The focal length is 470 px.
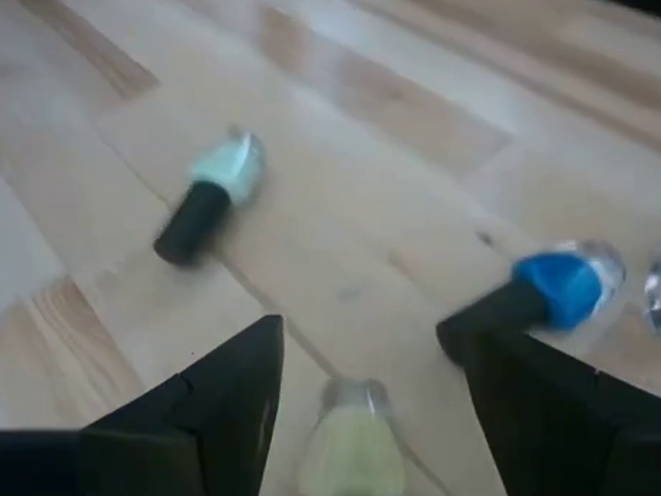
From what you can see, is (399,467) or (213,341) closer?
(399,467)

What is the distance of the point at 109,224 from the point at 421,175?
0.131 m

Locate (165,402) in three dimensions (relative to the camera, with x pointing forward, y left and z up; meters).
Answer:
(0.065, 0.023, -0.021)

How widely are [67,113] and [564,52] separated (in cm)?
26.3

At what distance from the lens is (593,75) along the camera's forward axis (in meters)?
0.239

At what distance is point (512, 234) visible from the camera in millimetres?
180

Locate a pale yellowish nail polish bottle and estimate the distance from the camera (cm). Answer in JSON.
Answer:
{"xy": [352, 435], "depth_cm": 12.1}

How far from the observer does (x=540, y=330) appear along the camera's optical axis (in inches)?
5.95

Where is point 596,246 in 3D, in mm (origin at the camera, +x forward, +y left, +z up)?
(171, -98, 1)

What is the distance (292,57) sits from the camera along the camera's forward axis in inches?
10.17

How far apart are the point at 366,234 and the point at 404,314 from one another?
3.7cm

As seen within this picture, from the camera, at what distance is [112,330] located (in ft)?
0.529

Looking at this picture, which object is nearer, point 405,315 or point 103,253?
point 405,315

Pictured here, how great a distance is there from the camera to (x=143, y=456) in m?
0.044

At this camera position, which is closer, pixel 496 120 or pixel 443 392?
pixel 443 392

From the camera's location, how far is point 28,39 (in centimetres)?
27.8

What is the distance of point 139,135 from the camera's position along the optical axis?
0.729ft

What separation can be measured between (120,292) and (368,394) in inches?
3.77
